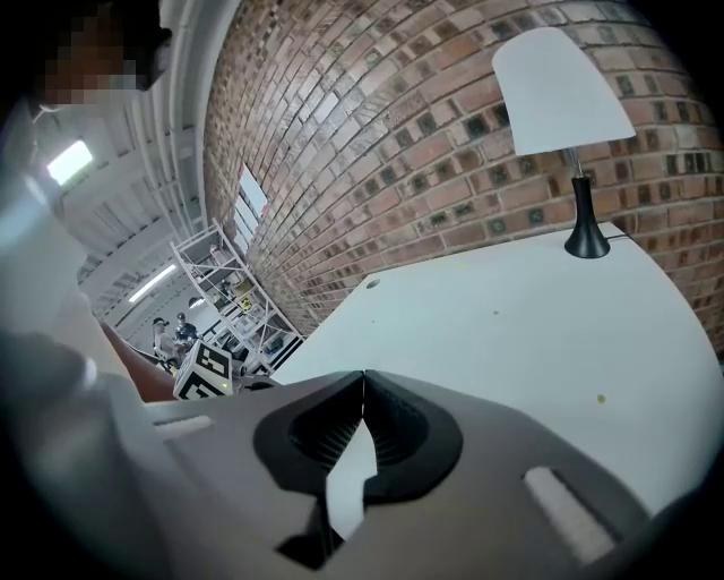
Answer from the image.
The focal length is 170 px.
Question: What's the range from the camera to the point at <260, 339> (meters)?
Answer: I'd say 2.059 meters.

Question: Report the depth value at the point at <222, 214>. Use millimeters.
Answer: Somewhere near 1456 millimeters.

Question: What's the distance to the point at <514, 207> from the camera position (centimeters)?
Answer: Estimated at 31.0 centimeters.

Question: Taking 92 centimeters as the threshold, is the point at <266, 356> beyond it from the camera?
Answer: Yes.

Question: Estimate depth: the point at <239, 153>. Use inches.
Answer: It's about 28.7 inches away.

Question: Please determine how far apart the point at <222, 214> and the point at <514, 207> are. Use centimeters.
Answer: Around 229.7 centimeters.

